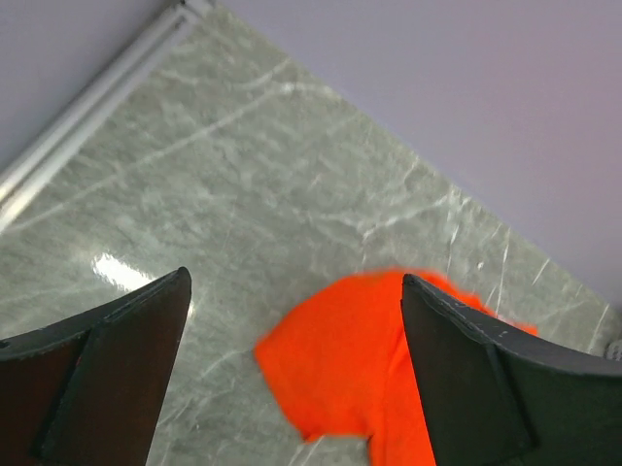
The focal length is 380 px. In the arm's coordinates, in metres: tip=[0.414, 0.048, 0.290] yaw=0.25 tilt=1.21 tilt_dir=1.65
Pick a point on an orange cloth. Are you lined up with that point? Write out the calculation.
Orange cloth: at (335, 363)
Spot straight below the gripper: (197, 322)
Gap right in the image ≈ 0.153 m
Gap up in the image ≈ -0.040 m
Image right, in the arm's axes = (cos(yaw), sin(yaw)) = (cos(0.25), sin(0.25)) = (0.969, 0.247)
Image up, in the arm's axes = (-sin(yaw), cos(yaw)) = (-0.247, 0.969)
Move = gap right × image right + gap up × image up = 0.153 × (0.969, 0.247) + (-0.040) × (-0.247, 0.969) = (0.158, -0.001) m
Target = tip + move = (0.414, 0.048) + (0.158, -0.001) = (0.572, 0.047) m
Distance to move = √(0.158² + (-0.001)²) = 0.158 m
Lined up (within 0.02 m)? 0.158 ≥ 0.02, so no
